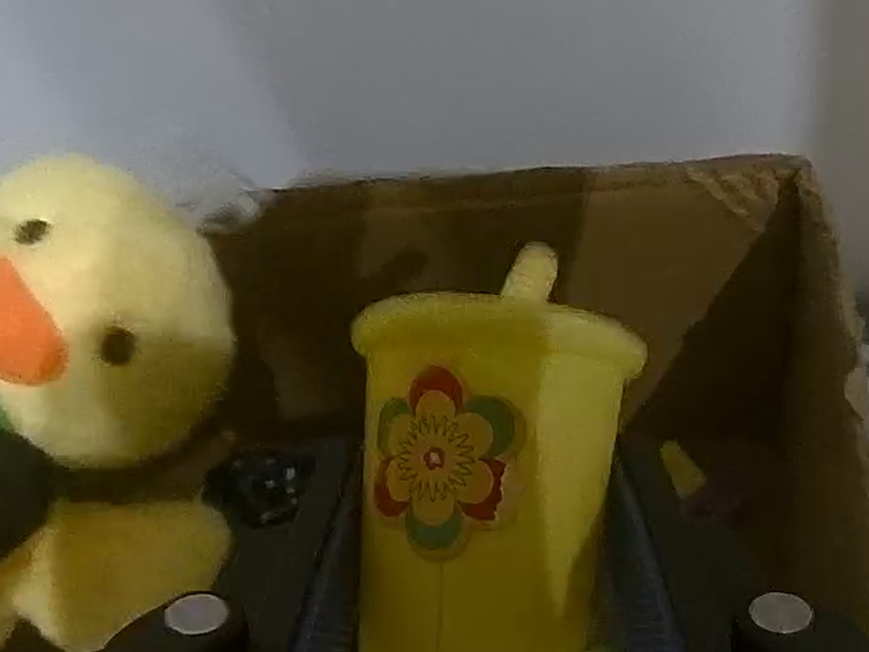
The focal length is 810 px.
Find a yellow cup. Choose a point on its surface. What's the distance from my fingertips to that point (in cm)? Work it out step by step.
Where the fingertips would meet: at (489, 466), depth ≈ 12.9 cm
Yellow cup: at (490, 395), depth ≈ 9.1 cm
Forward = object depth − fingertip depth = 9.1 − 12.9 = -3.8 cm
Right of the fingertips ≈ 0.0 cm
Down from the fingertips ≈ -1.9 cm
Distance = √(forward² + right² + down²) = √((-3.8)² + 0.0² + (-1.9)²) = 4.2 cm
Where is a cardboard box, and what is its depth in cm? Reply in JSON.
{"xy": [719, 256], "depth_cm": 16.7}
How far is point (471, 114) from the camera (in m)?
0.245
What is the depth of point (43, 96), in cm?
26.4
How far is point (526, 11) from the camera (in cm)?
21.3
